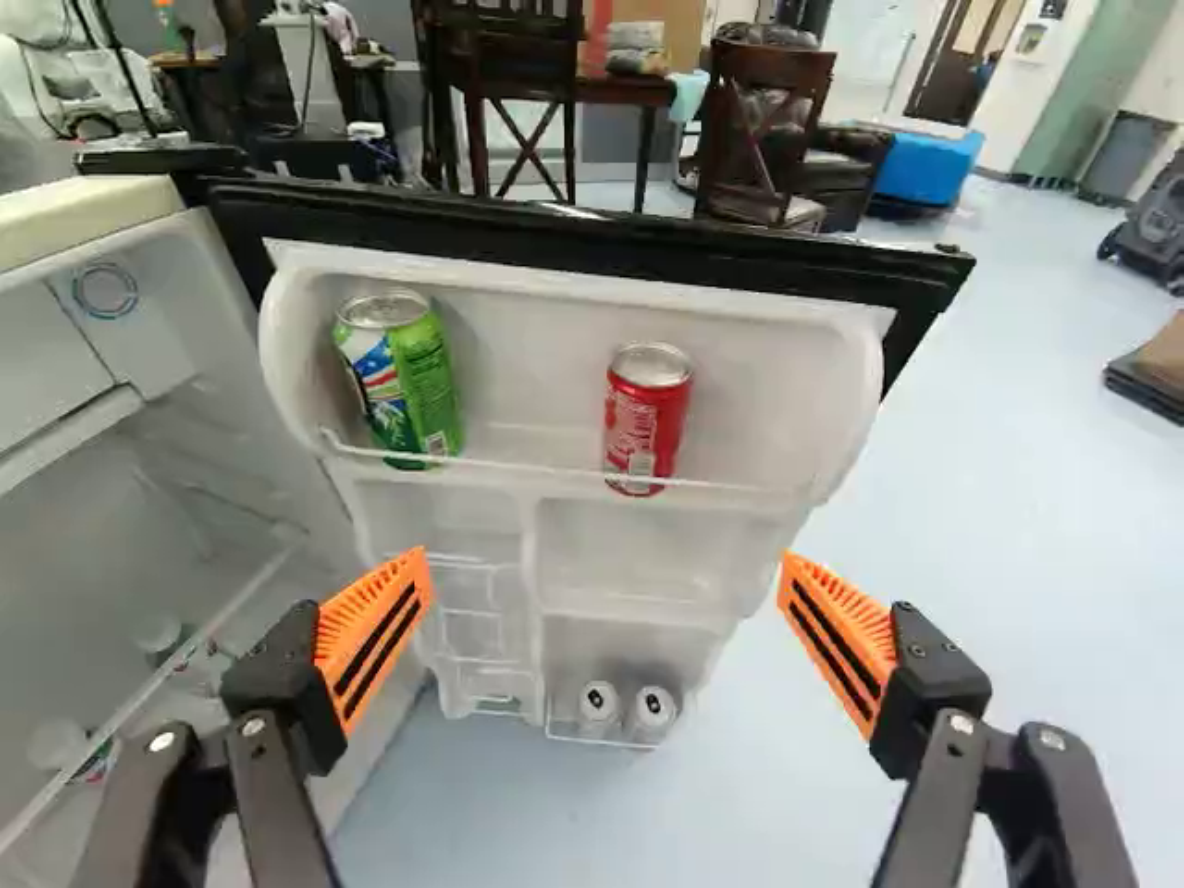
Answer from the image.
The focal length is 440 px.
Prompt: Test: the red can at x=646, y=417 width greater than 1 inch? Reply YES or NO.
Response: YES

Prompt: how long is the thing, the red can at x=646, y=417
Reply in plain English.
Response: Approximately 4.3 inches.

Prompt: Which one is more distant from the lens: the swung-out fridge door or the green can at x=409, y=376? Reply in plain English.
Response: The swung-out fridge door, it's more distant.

